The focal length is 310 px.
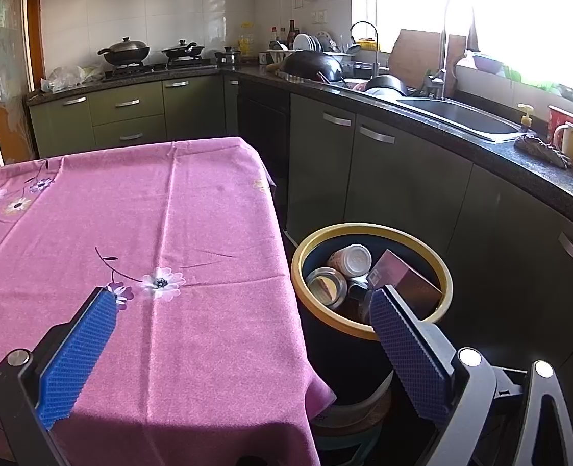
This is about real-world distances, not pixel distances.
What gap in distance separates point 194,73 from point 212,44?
578 millimetres

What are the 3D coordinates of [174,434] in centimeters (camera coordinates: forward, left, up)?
(19.1, 7.6, -15.4)

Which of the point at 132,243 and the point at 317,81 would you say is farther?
the point at 317,81

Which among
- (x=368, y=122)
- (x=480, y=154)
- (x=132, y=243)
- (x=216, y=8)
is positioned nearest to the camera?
(x=132, y=243)

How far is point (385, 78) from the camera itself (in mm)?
1018

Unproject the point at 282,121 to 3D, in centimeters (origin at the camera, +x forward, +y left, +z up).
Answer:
(124.8, 0.7, 45.9)

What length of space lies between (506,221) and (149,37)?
236.1cm

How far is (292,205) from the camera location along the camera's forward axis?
1378 millimetres

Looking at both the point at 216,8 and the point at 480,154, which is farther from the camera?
the point at 216,8

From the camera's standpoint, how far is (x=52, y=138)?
1.460 metres

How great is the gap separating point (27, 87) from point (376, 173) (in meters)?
2.022

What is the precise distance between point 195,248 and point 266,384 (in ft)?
0.644

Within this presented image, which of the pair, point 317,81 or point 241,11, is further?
point 241,11

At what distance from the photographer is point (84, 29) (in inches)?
60.66

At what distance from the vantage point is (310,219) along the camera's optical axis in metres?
1.263

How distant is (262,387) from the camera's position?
22.8 cm

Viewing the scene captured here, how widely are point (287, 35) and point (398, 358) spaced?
218.8 centimetres

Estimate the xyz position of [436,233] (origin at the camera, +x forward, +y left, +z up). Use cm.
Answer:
(69.6, -36.1, -0.7)

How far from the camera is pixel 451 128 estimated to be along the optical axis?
616 millimetres

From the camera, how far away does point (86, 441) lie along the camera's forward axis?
0.593ft

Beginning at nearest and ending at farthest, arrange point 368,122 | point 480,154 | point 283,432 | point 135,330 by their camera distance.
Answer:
1. point 283,432
2. point 135,330
3. point 480,154
4. point 368,122

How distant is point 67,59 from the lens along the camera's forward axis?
1588mm

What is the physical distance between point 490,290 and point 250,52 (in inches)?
89.30
